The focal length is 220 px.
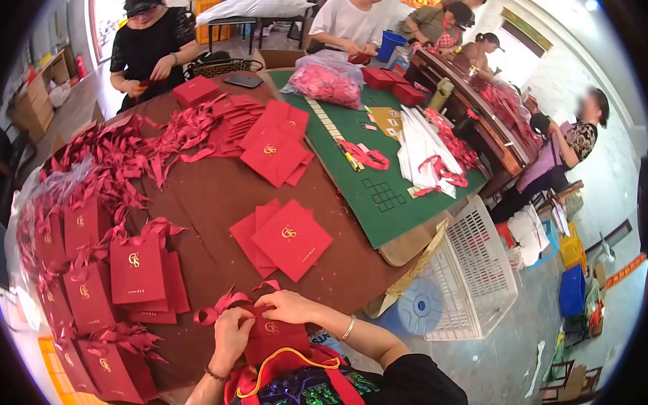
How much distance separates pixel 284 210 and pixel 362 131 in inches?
18.28

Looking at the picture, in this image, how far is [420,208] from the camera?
67.3 cm

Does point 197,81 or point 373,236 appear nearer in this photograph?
point 373,236

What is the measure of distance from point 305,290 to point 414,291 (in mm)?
561

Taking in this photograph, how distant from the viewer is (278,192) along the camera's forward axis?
57.7 centimetres

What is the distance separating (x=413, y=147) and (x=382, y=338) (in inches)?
28.48

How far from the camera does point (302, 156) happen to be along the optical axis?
61.9 centimetres

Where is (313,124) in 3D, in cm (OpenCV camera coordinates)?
(-3.5, -27.5, 73.8)

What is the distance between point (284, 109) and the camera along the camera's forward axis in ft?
2.069

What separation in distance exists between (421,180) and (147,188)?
2.921ft

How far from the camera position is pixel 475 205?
1.077 meters

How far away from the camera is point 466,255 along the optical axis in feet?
3.888

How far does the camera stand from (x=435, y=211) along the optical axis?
688mm

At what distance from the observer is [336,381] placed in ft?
0.735

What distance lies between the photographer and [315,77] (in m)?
0.758

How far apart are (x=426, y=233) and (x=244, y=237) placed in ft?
1.695

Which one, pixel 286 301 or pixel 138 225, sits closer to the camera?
pixel 286 301

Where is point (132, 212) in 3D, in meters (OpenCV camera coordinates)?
(-0.514, 0.025, 0.418)

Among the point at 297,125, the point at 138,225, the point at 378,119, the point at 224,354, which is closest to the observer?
the point at 224,354

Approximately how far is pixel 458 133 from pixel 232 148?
1.190m

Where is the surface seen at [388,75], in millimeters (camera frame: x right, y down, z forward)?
(381, -742, 1086)

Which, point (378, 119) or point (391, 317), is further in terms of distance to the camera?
point (378, 119)

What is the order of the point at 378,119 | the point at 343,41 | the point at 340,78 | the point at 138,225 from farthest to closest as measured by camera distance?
the point at 343,41
the point at 378,119
the point at 340,78
the point at 138,225
